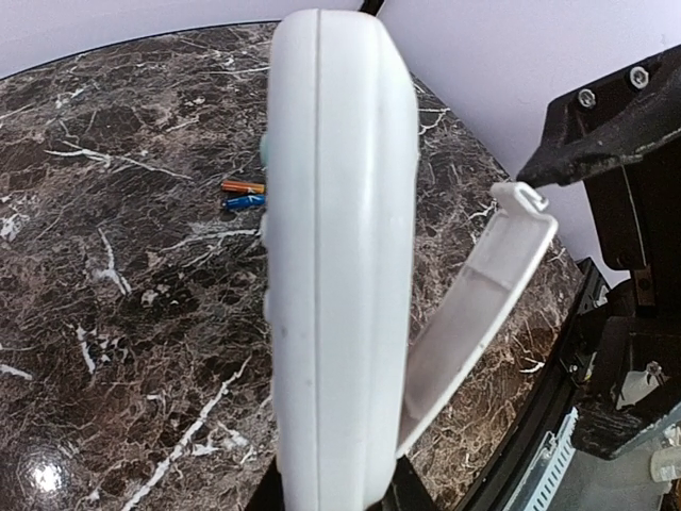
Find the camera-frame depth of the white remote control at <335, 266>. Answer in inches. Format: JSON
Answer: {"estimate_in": 1.6}
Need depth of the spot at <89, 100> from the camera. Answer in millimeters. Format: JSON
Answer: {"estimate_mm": 338}
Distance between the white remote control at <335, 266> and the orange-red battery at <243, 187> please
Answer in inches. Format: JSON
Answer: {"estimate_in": 13.2}
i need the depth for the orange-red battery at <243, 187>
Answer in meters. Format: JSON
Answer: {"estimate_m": 0.356}
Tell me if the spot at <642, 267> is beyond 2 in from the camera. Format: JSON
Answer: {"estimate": true}
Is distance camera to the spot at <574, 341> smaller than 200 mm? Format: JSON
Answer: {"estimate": false}
